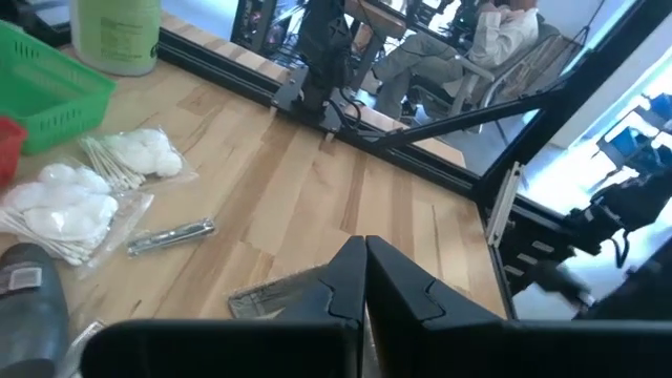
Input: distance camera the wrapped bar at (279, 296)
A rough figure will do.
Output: Approximately 34 centimeters.
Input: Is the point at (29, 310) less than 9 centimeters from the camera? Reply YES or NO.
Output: NO.
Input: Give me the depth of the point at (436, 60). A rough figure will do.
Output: Approximately 201 centimeters.
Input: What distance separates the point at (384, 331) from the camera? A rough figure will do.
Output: Approximately 8 centimeters.
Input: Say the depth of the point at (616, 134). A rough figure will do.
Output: Approximately 358 centimeters.
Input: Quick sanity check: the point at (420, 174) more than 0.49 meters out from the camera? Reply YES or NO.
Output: YES.
